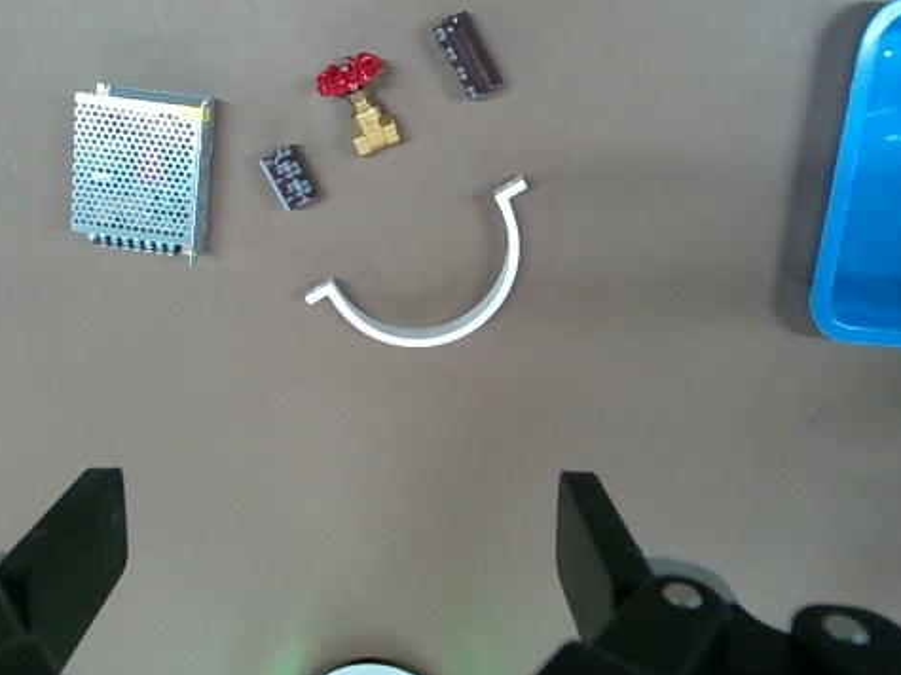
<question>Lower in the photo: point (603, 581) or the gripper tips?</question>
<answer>Point (603, 581)</answer>
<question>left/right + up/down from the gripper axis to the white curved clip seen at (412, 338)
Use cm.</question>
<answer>3.0 cm to the right, 6.2 cm down</answer>
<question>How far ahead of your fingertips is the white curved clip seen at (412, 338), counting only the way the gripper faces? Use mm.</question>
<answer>Roughly 434 mm</answer>
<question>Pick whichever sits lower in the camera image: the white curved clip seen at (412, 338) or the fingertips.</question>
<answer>The fingertips</answer>
